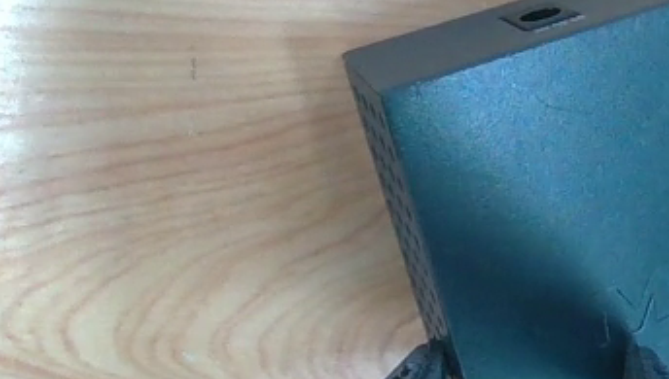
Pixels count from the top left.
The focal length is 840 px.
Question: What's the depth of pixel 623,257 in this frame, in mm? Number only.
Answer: 130

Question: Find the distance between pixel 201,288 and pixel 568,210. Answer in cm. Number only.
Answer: 6.2

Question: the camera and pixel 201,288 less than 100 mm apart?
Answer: Nope.

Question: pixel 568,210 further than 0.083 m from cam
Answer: Yep.

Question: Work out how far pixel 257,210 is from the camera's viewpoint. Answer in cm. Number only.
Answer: 14.3

